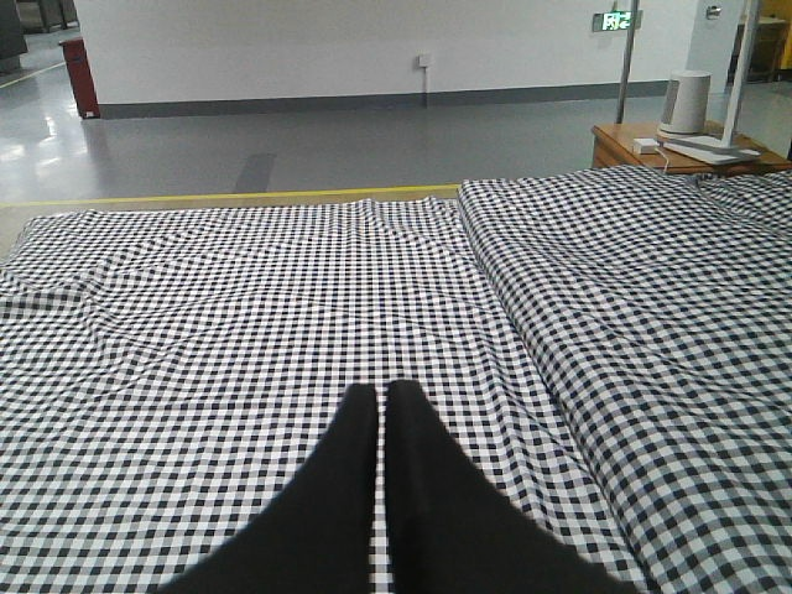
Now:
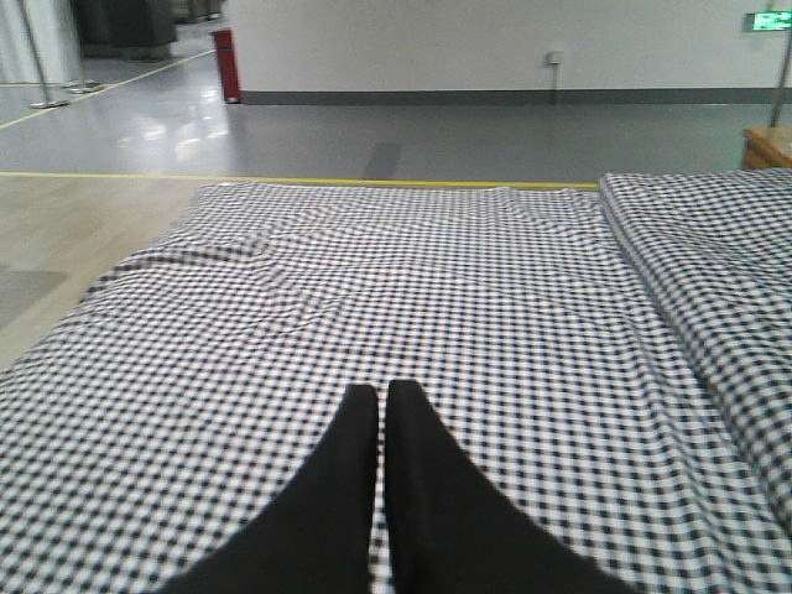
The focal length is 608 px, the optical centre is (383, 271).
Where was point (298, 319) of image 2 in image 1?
[129, 374]
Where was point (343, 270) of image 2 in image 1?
[187, 307]
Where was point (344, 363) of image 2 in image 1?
[179, 422]
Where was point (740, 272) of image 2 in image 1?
[586, 277]
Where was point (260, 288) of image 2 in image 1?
[86, 340]
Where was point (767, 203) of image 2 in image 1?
[611, 202]
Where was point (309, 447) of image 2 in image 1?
[128, 538]
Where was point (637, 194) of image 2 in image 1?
[492, 201]
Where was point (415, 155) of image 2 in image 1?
[289, 164]
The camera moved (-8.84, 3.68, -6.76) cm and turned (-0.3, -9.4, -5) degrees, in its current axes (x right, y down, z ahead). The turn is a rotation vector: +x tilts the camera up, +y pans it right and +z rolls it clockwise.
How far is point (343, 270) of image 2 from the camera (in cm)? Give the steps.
Match in image 1: (187, 307)
Lens distortion: small
Without the rotation = (187, 307) rotated by (0.3, 9.4, 5) degrees = (290, 290)
Parallax in x = 290 − 343 = -53 px
Pixels from centre = 290 − 383 = -93 px
Depth = (focal length × move right − pixels from centre × move ahead) ÷ parallax = (608 × (-8.84) − (-93) × (-6.76)) ÷ (-53) = (-5374.72 − 628.68) ÷ (-53) = -6003.4 ÷ (-53) = 113.3 cm
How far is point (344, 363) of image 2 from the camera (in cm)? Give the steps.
Match in image 1: (179, 422)
Lens distortion: small
Without the rotation = (179, 422) rotated by (0.3, 9.4, 5) degrees = (274, 399)
Parallax in x = 274 − 344 = -70 px
Pixels from centre = 274 − 383 = -109 px
Depth = (focal length × move right − pixels from centre × move ahead) ÷ parallax = (608 × (-8.84) − (-109) × (-6.76)) ÷ (-70) = (-5374.72 − 736.84) ÷ (-70) = -6111.56 ÷ (-70) = 87.3 cm
